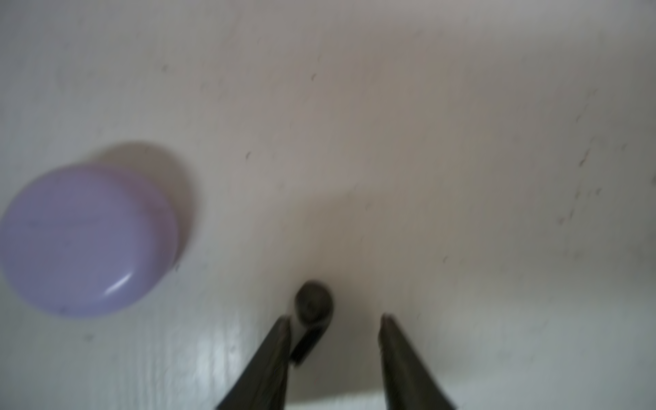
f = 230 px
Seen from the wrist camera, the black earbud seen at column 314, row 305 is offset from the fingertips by 8 mm left.
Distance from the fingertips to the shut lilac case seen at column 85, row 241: 90 mm.
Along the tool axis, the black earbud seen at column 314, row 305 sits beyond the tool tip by 6 mm.
